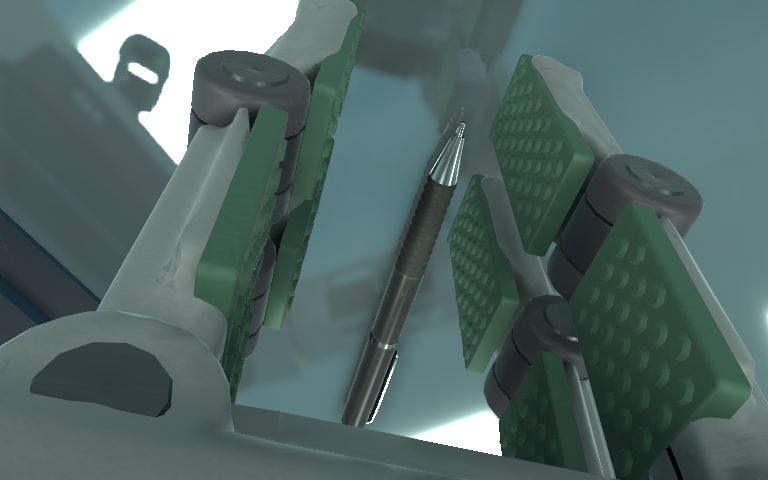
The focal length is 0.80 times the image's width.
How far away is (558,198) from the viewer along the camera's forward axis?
0.323 ft

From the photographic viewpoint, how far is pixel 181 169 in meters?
0.071

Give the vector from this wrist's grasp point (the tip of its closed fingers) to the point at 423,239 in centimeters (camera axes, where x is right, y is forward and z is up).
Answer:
(0.6, 5.8, -1.4)

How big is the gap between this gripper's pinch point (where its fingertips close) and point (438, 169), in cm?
4.8

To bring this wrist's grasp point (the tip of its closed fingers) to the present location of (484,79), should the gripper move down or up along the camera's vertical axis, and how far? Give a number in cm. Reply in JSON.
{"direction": "up", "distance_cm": 3.0}

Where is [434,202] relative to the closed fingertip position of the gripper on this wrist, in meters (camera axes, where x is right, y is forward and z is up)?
(0.009, 0.051, -0.003)

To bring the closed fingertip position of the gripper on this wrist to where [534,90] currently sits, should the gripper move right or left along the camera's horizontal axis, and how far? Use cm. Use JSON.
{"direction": "right", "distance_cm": 2.3}

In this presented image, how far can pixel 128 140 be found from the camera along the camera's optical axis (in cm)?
18.1

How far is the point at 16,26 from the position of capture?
0.163 meters

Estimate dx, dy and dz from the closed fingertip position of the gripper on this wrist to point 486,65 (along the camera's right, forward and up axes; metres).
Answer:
(0.022, 0.037, 0.033)

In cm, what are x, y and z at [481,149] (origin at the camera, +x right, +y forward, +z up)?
(2.8, 17.9, 2.6)

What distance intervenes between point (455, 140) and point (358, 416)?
0.116 m

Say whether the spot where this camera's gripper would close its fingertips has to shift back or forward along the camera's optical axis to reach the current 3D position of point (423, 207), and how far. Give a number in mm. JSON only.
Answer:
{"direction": "forward", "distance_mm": 53}

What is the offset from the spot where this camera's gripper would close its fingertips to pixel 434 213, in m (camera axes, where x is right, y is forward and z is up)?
(0.009, 0.053, -0.006)

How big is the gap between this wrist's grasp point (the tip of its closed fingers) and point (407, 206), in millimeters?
63

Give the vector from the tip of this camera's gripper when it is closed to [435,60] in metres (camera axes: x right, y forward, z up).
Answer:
(0.008, 0.037, 0.034)

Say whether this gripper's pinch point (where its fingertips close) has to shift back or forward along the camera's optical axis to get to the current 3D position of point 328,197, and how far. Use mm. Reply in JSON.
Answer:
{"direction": "forward", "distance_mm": 62}

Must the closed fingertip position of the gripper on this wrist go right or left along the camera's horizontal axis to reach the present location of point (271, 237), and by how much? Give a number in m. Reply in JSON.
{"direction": "left", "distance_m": 0.026}
